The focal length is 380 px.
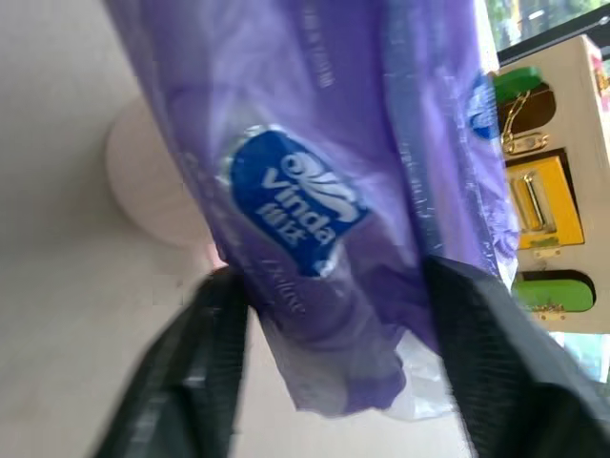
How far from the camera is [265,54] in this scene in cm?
6.9

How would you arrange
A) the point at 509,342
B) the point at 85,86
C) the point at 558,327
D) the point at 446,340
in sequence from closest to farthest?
1. the point at 509,342
2. the point at 446,340
3. the point at 85,86
4. the point at 558,327

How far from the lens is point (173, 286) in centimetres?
16.6

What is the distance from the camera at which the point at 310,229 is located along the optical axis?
7.4 cm

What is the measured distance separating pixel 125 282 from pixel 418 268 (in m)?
0.118

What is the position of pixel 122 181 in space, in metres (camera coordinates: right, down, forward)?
(-0.075, -0.020, 0.158)

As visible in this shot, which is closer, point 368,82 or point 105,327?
point 368,82

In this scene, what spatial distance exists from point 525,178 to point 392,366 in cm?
35.4

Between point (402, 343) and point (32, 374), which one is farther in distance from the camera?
point (32, 374)

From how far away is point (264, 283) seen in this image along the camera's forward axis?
0.271 feet

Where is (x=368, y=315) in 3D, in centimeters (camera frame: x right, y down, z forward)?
(1.7, 2.1, 9.2)

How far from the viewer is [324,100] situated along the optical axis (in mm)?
78

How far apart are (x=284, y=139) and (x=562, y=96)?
0.396 metres

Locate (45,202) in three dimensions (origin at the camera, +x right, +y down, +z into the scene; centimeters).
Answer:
(-9.6, -1.0, 13.9)

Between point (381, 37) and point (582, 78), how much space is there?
36.8cm

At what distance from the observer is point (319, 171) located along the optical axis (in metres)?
0.070

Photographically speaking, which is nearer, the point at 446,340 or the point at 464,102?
the point at 446,340

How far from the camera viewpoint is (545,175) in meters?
0.369

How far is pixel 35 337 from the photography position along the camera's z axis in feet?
0.430

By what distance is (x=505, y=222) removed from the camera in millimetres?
147

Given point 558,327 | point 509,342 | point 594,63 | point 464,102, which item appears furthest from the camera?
point 558,327

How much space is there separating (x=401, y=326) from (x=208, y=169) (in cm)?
6.3

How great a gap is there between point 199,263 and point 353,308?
0.105 meters
